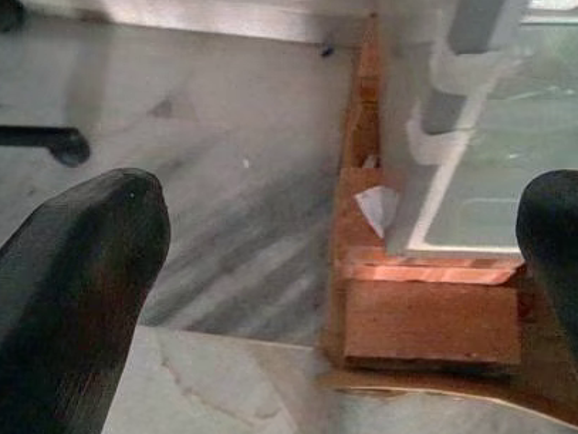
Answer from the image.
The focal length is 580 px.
The range from the camera to the surface at 533,187 is 4 inches.
The distance from the camera to the surface at 308,310 comes out to 31 inches.
The surface at 335,312 sits 30 inches from the camera.
The estimated depth of the surface at 227,275 from the camera is 32 inches.
Seen from the camera, the surface at 435,340 lies at a depth of 27 inches.
